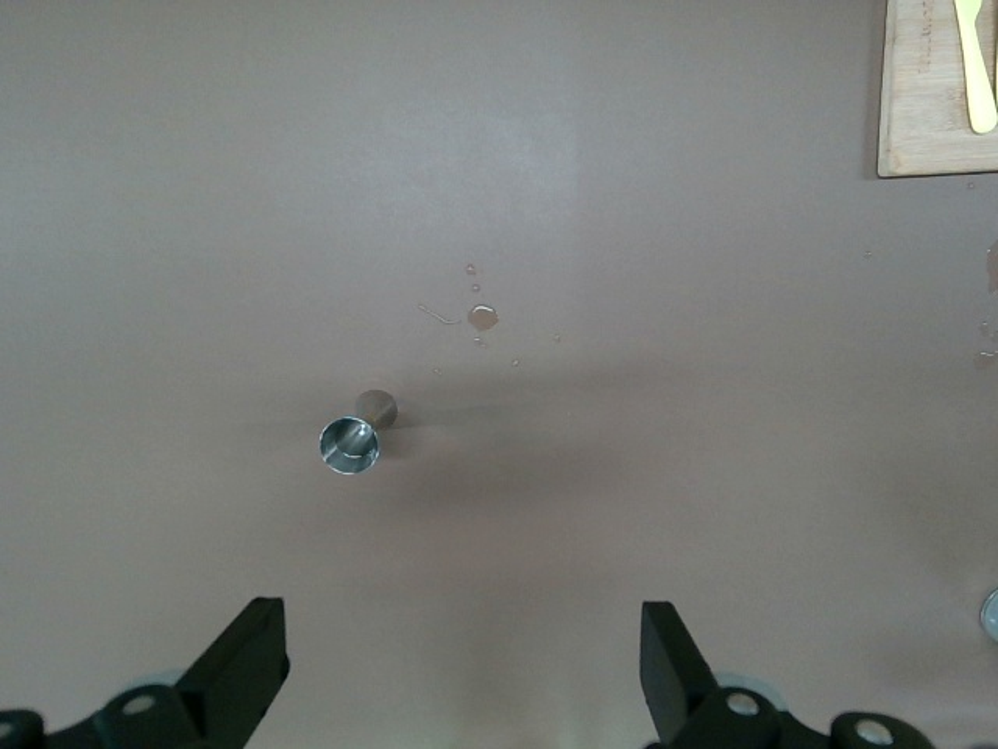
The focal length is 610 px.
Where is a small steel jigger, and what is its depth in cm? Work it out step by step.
Location: (348, 443)
Endpoints: (346, 416), (380, 453)
Size in pixels = sqrt((380 - 346)^2 + (453 - 416)^2) = 50 px
True size: about 4.1 cm
Distance from the camera = focal length * true size / size in pixels = 610 * 4.1 / 50 = 50.0 cm
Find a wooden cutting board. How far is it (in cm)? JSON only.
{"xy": [927, 136], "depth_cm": 53.6}
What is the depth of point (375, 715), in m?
0.669
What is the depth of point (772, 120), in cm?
54.4
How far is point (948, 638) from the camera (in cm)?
67.4
